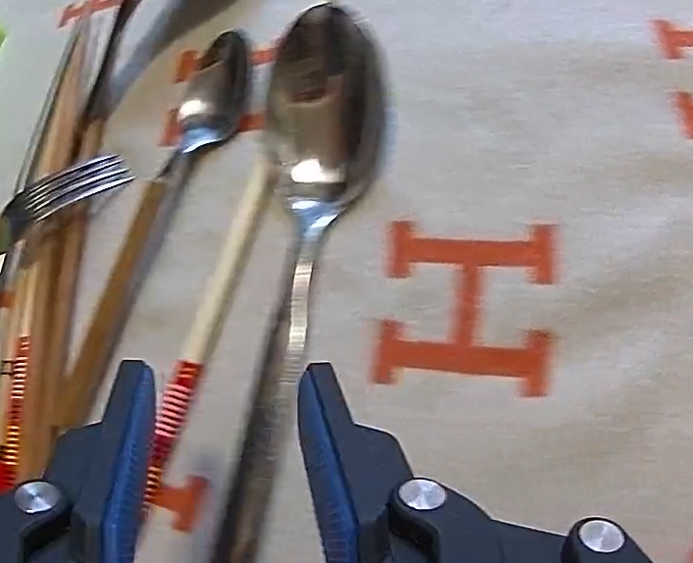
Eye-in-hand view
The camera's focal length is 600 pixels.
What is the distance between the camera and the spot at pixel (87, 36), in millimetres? 247 millimetres
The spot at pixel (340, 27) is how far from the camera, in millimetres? 171 millimetres
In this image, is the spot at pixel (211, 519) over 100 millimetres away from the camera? Yes
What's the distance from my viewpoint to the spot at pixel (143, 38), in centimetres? 23.2 centimetres
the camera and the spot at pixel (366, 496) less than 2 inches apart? No
